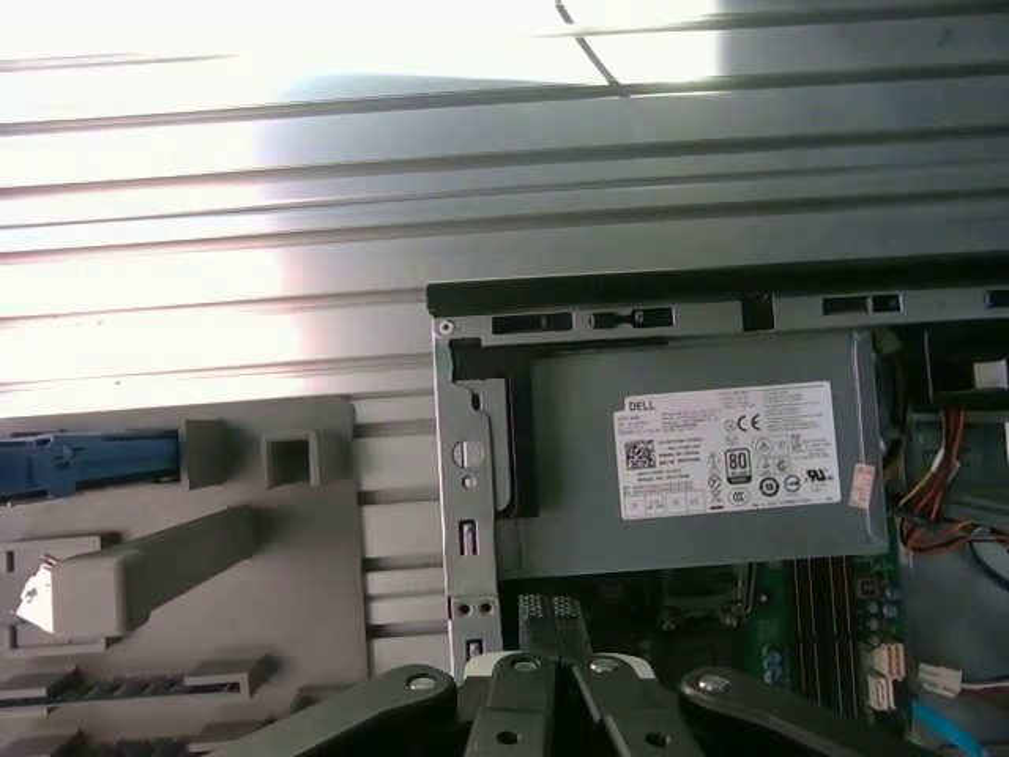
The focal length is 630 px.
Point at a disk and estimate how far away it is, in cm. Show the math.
Pixel: (87, 461)
Endpoints: (86, 432), (92, 488)
Size in the image = sqrt((92 - 86)**2 + (488 - 432)**2) = 56 px
Physical size ~ 2.4 cm
Depth = focal length * physical size / size in the image = 630 * 2.4 / 56 = 27.0 cm
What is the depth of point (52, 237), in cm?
37.6
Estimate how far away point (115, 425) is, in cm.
36.7
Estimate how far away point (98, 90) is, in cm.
37.9
